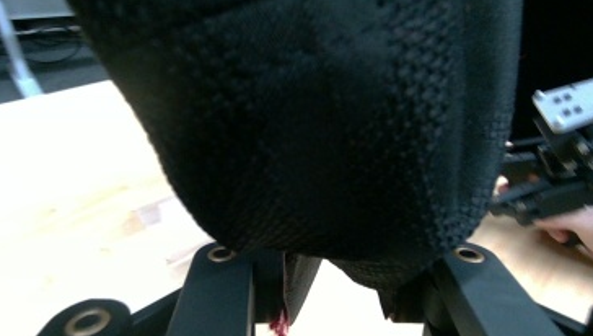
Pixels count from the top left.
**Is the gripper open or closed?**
Partly open

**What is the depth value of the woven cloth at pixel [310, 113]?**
4.7cm.

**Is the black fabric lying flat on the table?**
No, it is bunched up close to the camera.

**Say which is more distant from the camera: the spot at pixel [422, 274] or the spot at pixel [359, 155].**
The spot at pixel [422, 274].

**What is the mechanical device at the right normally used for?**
Gripping and moving objects

